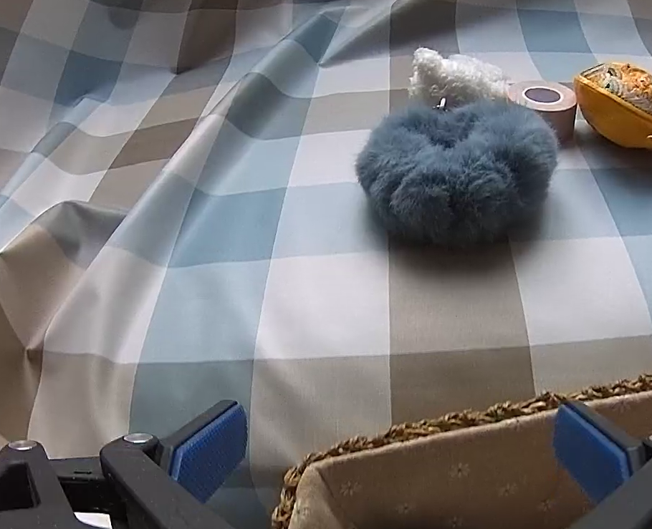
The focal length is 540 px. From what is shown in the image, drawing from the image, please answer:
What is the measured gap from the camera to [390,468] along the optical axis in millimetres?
198

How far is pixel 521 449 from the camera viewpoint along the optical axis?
197 millimetres

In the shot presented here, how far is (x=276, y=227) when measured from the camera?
0.300 m

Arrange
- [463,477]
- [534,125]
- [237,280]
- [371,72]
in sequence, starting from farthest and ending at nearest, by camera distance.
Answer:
[371,72] → [237,280] → [534,125] → [463,477]

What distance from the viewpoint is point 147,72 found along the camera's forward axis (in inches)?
20.28

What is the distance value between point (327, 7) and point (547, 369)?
439 mm

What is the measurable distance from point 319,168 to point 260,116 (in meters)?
0.084

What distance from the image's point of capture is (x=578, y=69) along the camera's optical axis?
396mm

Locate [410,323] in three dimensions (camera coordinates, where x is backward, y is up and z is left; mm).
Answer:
(-240, -27, -38)

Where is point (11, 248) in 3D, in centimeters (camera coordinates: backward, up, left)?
(-25.9, 1.0, 17.5)

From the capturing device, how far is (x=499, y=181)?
0.786 ft

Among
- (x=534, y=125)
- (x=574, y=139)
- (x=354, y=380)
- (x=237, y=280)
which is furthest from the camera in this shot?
(x=574, y=139)

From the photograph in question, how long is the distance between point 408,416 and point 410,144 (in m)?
0.138

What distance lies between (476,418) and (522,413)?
19 millimetres

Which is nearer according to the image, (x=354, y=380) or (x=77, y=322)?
(x=354, y=380)

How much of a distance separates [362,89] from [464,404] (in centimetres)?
27.9

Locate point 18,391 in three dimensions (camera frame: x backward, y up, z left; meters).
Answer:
(-0.237, -0.062, 0.160)

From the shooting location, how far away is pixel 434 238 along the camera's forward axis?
0.260 m

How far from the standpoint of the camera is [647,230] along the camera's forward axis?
0.826 ft

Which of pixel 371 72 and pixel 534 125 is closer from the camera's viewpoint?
pixel 534 125

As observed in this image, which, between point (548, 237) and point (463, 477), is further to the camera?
point (548, 237)

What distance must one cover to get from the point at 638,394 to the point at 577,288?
0.065 metres

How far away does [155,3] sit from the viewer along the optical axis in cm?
51.4
